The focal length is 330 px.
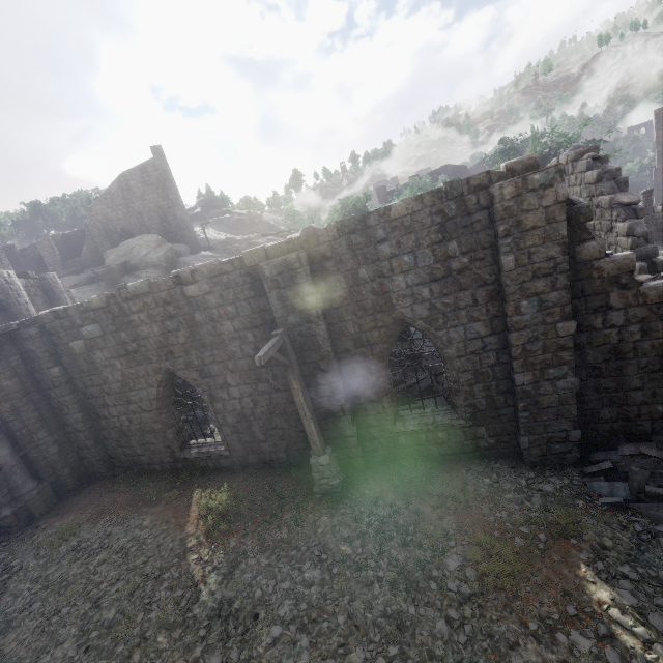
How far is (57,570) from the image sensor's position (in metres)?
8.67

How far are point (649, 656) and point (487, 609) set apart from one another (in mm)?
2135

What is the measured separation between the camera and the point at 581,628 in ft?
17.3

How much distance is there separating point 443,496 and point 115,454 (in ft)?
38.0

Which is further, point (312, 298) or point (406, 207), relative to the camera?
point (312, 298)

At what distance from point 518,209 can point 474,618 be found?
7685 millimetres

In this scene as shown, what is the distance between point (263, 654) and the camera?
19.3ft

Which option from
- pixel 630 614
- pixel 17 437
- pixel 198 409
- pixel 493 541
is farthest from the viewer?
pixel 198 409

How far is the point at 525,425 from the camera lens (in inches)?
329

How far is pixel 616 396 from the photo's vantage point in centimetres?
798

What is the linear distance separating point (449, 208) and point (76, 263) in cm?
4443

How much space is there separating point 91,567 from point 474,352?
11.2 metres

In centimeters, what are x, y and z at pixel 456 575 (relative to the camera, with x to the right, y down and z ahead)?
(241, 471, 640)

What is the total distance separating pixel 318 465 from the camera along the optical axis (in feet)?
29.1

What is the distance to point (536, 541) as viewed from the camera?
6.76 meters

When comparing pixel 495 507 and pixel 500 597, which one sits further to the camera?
pixel 495 507

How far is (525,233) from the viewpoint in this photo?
6969 mm

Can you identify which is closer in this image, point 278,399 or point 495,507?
point 495,507

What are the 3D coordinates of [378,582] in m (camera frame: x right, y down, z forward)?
(0.94, 5.03, 6.63)

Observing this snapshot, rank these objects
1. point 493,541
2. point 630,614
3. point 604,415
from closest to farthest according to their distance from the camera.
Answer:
point 630,614 < point 493,541 < point 604,415

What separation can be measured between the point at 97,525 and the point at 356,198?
122ft

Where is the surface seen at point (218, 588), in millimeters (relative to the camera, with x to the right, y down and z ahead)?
(-2474, 5615, 7230)

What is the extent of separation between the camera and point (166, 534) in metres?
9.08
